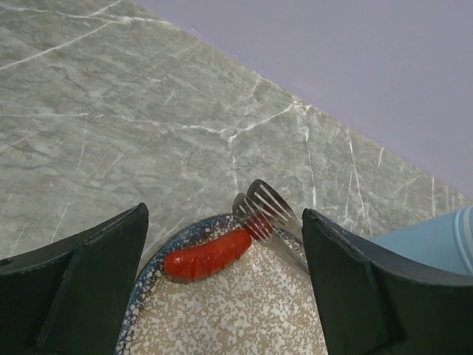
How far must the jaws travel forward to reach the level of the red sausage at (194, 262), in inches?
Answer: 1.0 in
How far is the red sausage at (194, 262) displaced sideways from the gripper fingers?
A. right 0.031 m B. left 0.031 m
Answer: B.
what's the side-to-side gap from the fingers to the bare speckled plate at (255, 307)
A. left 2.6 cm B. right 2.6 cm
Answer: B.
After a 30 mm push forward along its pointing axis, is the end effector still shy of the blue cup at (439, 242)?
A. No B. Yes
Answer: B.
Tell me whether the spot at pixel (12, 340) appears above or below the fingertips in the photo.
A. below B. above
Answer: A.
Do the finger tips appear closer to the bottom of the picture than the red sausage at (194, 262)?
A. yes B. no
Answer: B.
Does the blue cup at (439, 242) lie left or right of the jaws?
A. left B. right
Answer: B.
